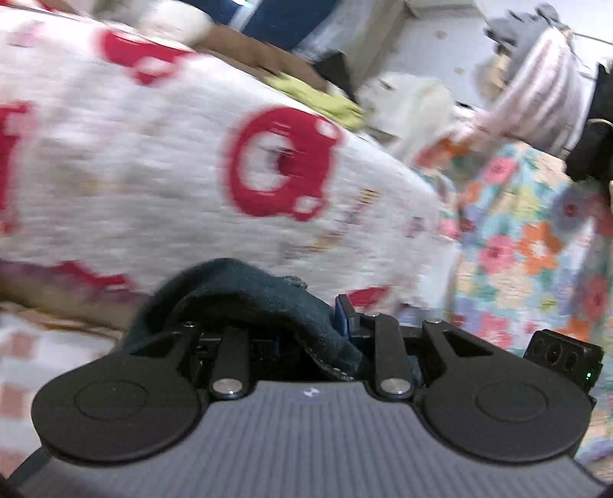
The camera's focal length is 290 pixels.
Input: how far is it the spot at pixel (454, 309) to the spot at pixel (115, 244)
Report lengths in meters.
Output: approximately 0.960 meters
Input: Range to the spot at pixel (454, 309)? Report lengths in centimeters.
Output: approximately 86.4 centimeters
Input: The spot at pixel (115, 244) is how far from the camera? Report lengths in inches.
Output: approximately 17.0 inches
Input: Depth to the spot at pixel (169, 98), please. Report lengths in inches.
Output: approximately 15.6 inches
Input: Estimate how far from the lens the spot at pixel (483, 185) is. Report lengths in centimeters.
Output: approximately 92.7 centimeters
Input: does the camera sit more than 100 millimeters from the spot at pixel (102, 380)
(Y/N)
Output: N
